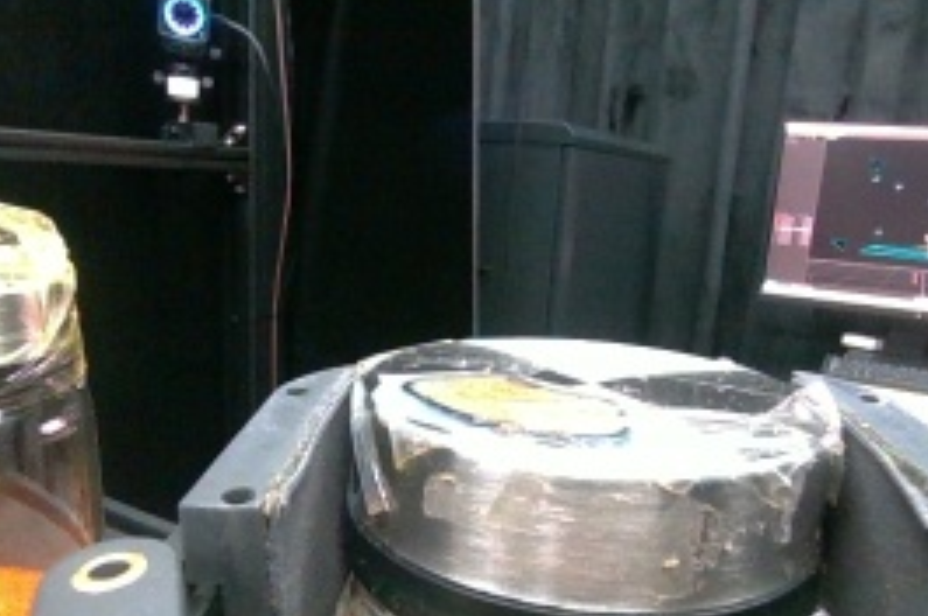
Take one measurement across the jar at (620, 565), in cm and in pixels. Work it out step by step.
True size ≈ 5.0 cm
Edges: (351, 565), (814, 565)
Size in pixels = 814 - 351 = 463 px
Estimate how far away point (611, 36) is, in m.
2.221
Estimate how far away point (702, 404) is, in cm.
9.1
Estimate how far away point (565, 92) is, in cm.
231.5
